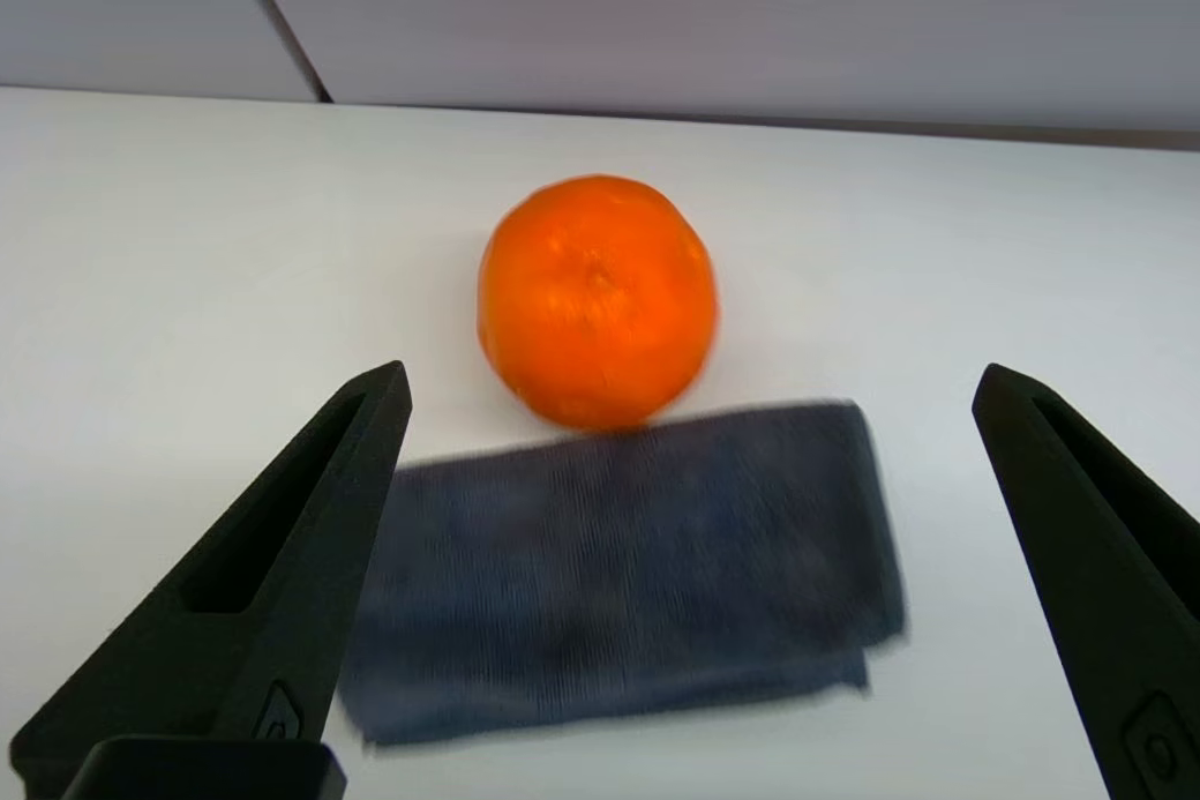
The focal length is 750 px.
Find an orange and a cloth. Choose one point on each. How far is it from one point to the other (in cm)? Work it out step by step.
Orange: pixel (595, 267), depth: about 21.1 cm
Cloth: pixel (631, 573), depth: about 24.5 cm
Offset in the image plane: about 9.4 cm
Depth offset = 24.5 - 21.1 = 3.4 cm
Distance = sqrt(offset in the image plane^2 + depth offset^2) = sqrt(9.4^2 + 3.4^2) = 10.0 cm
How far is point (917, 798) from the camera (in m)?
0.268
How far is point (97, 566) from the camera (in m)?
0.251
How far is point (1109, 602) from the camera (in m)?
0.089
